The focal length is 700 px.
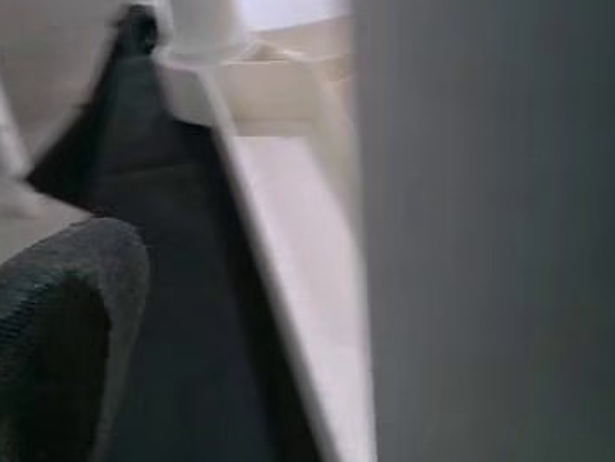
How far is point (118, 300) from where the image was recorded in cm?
8.7

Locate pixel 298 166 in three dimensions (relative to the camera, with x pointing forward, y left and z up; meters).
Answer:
(0.313, 0.003, 0.029)

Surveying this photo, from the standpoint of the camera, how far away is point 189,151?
1.113 ft

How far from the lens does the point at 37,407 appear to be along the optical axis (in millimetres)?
71

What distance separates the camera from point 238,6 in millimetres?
380

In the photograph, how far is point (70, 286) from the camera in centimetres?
7.6

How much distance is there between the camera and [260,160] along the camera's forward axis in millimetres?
317

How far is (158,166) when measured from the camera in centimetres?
32.9

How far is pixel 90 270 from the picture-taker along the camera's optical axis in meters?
0.081

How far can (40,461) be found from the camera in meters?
0.072
